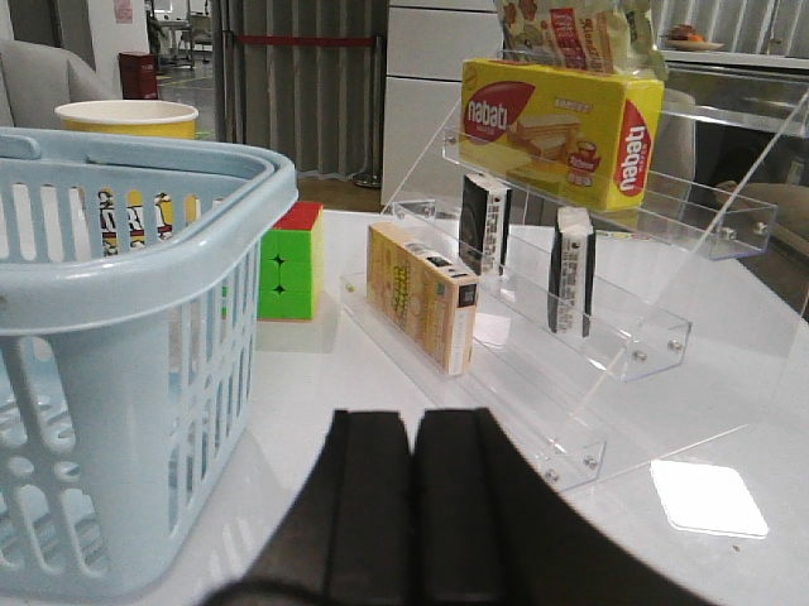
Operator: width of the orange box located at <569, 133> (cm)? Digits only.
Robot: 9.1
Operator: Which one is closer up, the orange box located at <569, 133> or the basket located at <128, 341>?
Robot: basket
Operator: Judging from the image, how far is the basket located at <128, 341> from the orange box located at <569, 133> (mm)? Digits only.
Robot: 352
